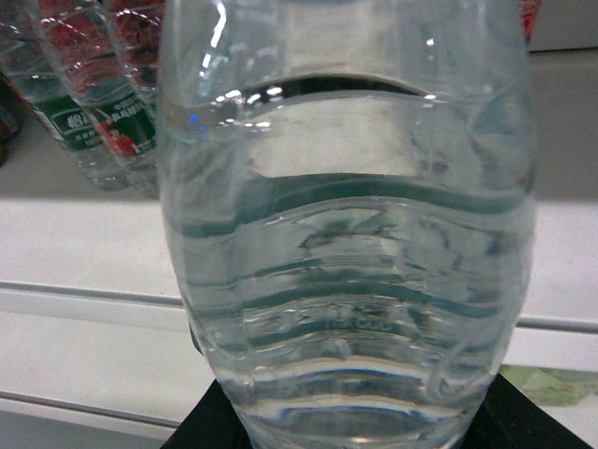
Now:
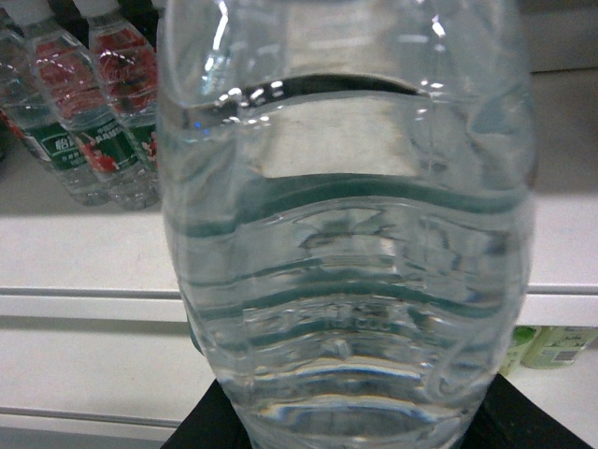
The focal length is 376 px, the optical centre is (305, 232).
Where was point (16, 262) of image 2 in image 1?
[28, 252]
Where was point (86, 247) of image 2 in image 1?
[103, 238]
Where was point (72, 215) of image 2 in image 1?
[89, 200]
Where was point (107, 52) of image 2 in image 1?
[125, 11]
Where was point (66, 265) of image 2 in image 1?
[82, 258]
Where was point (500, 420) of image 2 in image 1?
on the gripper
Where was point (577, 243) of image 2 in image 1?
out of view
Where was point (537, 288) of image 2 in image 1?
out of view
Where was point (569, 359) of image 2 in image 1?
out of view
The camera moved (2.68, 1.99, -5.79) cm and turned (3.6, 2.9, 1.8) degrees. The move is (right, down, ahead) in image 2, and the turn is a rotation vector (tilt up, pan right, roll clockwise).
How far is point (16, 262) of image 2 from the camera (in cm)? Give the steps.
Match in image 1: (28, 252)
Lens distortion: small
Without the rotation = (28, 252) rotated by (-3.6, -2.9, -1.8) degrees = (-3, 287)
Disparity in y = 287 - 262 = 25 px
Pixels from centre = 287 - 232 = 55 px
Depth = (focal length × move down - pixels from centre × move ahead) / disparity = (376 × 1.99 - 55 × (-5.79)) / 25 = (748.24 - (-318.45)) / 25 = 1066.69 / 25 = 42.7 cm
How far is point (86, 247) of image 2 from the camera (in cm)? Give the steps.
Match in image 1: (103, 238)
Lens distortion: small
Without the rotation = (103, 238) rotated by (-3.6, -2.9, -1.8) degrees = (78, 269)
Disparity in y = 269 - 247 = 22 px
Pixels from centre = 269 - 232 = 37 px
Depth = (focal length × move down - pixels from centre × move ahead) / disparity = (376 × 1.99 - 37 × (-5.79)) / 22 = (748.24 - (-214.23)) / 22 = 962.47 / 22 = 43.7 cm
